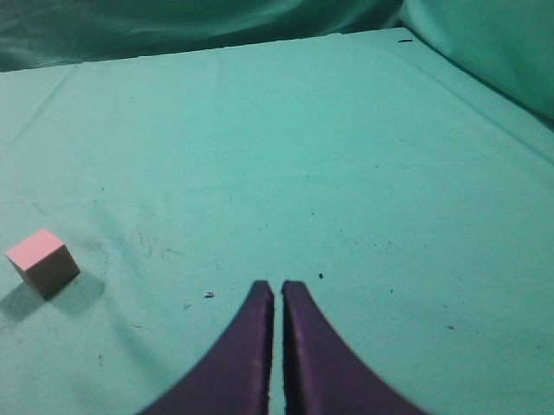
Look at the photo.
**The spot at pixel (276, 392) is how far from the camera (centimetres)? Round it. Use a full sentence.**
The spot at pixel (276, 392) appears at a camera distance of 23 centimetres.

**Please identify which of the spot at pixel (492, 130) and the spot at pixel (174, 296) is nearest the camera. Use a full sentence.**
In this photo, of the spot at pixel (492, 130) and the spot at pixel (174, 296), the one closer to the camera is the spot at pixel (174, 296).

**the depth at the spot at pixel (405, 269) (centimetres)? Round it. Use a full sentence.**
The camera depth at the spot at pixel (405, 269) is 28 centimetres.

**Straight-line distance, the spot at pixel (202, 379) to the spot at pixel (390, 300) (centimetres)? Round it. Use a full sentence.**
The straight-line distance between the spot at pixel (202, 379) and the spot at pixel (390, 300) is 21 centimetres.

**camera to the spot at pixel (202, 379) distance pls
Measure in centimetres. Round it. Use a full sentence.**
From the viewpoint of this photo, the spot at pixel (202, 379) is 7 centimetres away.

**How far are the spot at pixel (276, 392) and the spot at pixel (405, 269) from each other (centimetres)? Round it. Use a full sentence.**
The direct distance between the spot at pixel (276, 392) and the spot at pixel (405, 269) works out to 12 centimetres.

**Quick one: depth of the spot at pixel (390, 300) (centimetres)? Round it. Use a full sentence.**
Seen from the camera, the spot at pixel (390, 300) lies at a depth of 26 centimetres.

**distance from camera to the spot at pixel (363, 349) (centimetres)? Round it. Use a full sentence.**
By my estimate, the spot at pixel (363, 349) is 24 centimetres from the camera.

